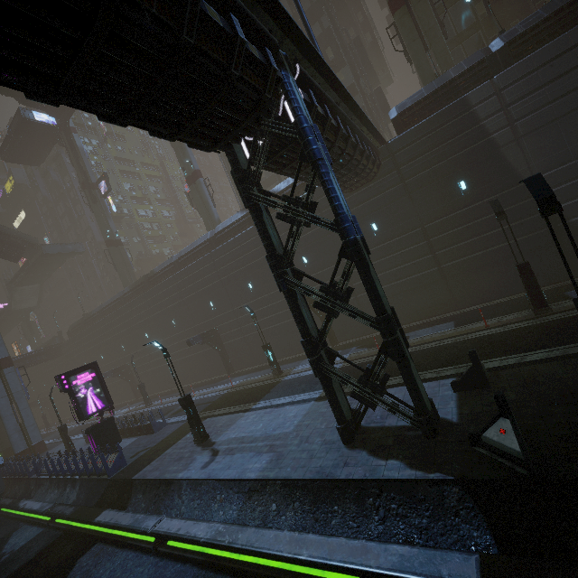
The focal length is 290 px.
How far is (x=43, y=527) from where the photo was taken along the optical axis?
15.0 m

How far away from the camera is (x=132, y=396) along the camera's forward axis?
4038cm

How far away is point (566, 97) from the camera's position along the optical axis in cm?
1467

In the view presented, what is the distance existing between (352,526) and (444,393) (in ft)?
17.2

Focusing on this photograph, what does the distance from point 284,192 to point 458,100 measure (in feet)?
41.5

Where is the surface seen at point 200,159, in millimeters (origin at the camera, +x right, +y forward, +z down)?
(-24089, 79062, -35455)

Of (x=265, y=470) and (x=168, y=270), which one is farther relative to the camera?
(x=168, y=270)

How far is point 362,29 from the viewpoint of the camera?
1527 inches

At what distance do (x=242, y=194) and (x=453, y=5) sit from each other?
28.7m

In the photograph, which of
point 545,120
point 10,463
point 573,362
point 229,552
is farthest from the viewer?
point 10,463

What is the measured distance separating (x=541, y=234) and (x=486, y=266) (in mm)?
3060

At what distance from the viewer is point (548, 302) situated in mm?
14039

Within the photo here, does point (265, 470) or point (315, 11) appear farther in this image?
point (315, 11)

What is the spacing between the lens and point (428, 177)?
18203 mm

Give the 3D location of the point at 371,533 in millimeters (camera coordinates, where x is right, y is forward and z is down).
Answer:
(1994, 6973, 5894)

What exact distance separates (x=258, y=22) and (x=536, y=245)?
58.5 feet

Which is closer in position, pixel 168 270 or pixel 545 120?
pixel 545 120

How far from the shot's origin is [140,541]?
1034 centimetres

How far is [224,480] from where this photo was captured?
1045 cm

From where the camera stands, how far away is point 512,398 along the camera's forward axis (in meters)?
8.32

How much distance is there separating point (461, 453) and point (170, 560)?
9.43 m

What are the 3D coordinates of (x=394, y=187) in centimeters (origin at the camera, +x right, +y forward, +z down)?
(703, 1931, -679)

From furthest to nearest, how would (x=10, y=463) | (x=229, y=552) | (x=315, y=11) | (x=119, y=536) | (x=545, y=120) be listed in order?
(x=315, y=11), (x=10, y=463), (x=545, y=120), (x=119, y=536), (x=229, y=552)
